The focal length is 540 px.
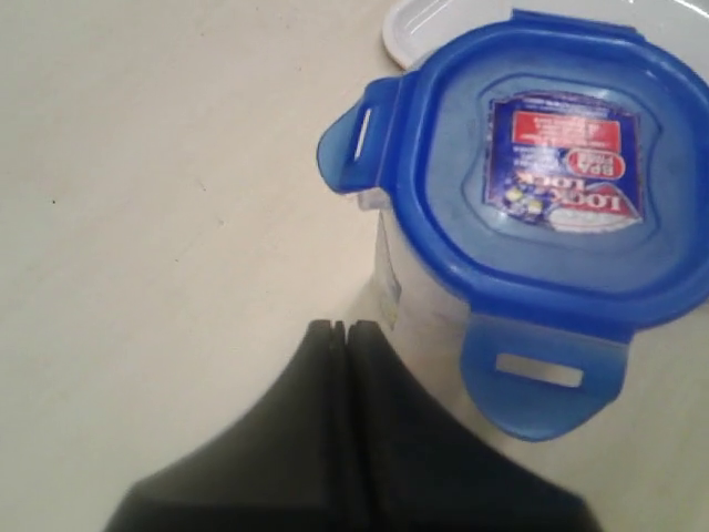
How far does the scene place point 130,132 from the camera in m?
0.330

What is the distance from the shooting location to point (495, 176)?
12.9 cm

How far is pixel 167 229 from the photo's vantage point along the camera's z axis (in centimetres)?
30.8

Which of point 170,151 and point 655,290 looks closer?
point 655,290

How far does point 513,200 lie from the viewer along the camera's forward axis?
12.7 centimetres

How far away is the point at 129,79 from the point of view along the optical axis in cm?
34.3

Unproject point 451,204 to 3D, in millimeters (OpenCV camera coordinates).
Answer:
(23, -9, 127)

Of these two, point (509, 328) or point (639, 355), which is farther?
point (639, 355)

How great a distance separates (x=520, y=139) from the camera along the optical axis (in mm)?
133

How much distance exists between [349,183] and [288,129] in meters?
0.201

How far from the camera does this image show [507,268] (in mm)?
121

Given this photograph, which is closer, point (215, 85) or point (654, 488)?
point (654, 488)

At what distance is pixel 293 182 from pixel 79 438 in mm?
172

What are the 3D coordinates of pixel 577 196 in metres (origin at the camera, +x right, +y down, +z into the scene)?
(0.052, -0.010, 0.127)

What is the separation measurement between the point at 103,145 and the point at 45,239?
0.210 ft

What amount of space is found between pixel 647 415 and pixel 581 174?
7.81 inches

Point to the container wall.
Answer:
[390, 283]

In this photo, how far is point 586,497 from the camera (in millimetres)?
260
